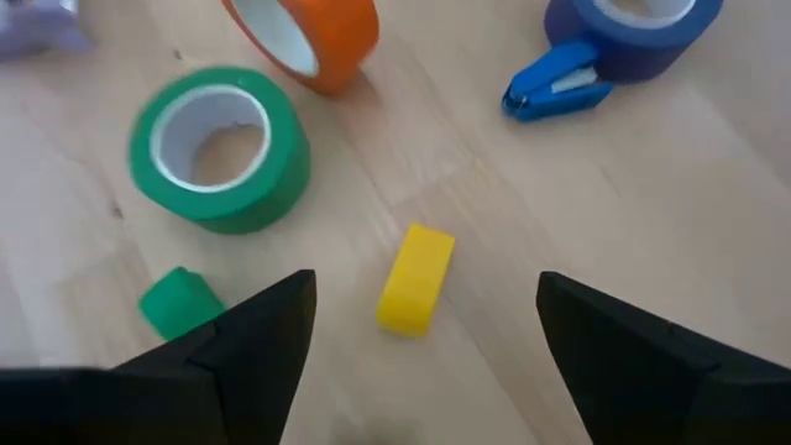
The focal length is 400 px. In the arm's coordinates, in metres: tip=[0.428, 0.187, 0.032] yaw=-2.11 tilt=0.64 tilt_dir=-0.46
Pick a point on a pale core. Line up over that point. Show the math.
Pale core: at (220, 148)
Spot straight below the gripper: (431, 299)
Offset right in the picture ≈ -0.086 m
Offset up in the picture ≈ 0.064 m
Picture right, in the arm's axes = (cos(yaw), sin(yaw)) = (cos(-2.11), sin(-2.11)) = (-0.513, -0.858)
Picture up, in the arm's axes = (-sin(yaw), cos(yaw)) = (0.858, -0.513)
Move = offset right × picture right + offset up × picture up = -0.086 × (-0.513, -0.858) + 0.064 × (0.858, -0.513) = (0.099, 0.041) m
New position = tip + move = (0.428, 0.187) + (0.099, 0.041) = (0.527, 0.228) m
Distance to move = √(0.099² + 0.041²) = 0.107 m
Lined up before the move (within 0.02 m)? 0.107 ≥ 0.02, so no
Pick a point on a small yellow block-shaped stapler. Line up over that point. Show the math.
Small yellow block-shaped stapler: at (415, 279)
Spot straight below the gripper: (431, 299)
Offset right in the picture ≈ -0.005 m
Offset up in the picture ≈ 0.006 m
Picture right, in the arm's axes = (cos(yaw), sin(yaw)) = (cos(-2.11), sin(-2.11)) = (-0.513, -0.858)
Picture up, in the arm's axes = (-sin(yaw), cos(yaw)) = (0.858, -0.513)
Move = offset right × picture right + offset up × picture up = -0.005 × (-0.513, -0.858) + 0.006 × (0.858, -0.513) = (0.008, 0.001) m
New position = tip + move = (0.428, 0.187) + (0.008, 0.001) = (0.436, 0.188) m
Distance to move = √(0.008² + 0.001²) = 0.008 m
Lined up before the move (within 0.02 m)? 0.008 < 0.02, so yes
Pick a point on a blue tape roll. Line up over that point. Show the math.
Blue tape roll: at (637, 31)
Spot straight below the gripper: (431, 299)
Offset right in the picture ≈ 0.082 m
Offset up in the picture ≈ 0.101 m
Picture right, in the arm's axes = (cos(yaw), sin(yaw)) = (cos(-2.11), sin(-2.11)) = (-0.513, -0.858)
Picture up, in the arm's axes = (-sin(yaw), cos(yaw)) = (0.858, -0.513)
Move = offset right × picture right + offset up × picture up = 0.082 × (-0.513, -0.858) + 0.101 × (0.858, -0.513) = (0.045, -0.122) m
New position = tip + move = (0.428, 0.187) + (0.045, -0.122) = (0.473, 0.065) m
Distance to move = √(0.045² + (-0.122)²) = 0.130 m
Lined up before the move (within 0.02 m)? 0.130 ≥ 0.02, so no
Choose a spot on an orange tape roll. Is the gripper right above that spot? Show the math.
Orange tape roll: at (309, 35)
Spot straight below the gripper: (431, 299)
Offset right in the picture ≈ -0.040 m
Offset up in the picture ≈ 0.086 m
Picture right, in the arm's axes = (cos(yaw), sin(yaw)) = (cos(-2.11), sin(-2.11)) = (-0.513, -0.858)
Picture up, in the arm's axes = (-sin(yaw), cos(yaw)) = (0.858, -0.513)
Move = offset right × picture right + offset up × picture up = -0.040 × (-0.513, -0.858) + 0.086 × (0.858, -0.513) = (0.094, -0.010) m
New position = tip + move = (0.428, 0.187) + (0.094, -0.010) = (0.522, 0.177) m
Distance to move = √(0.094² + (-0.010)²) = 0.095 m
Lined up (within 0.02 m)? 0.095 ≥ 0.02, so no
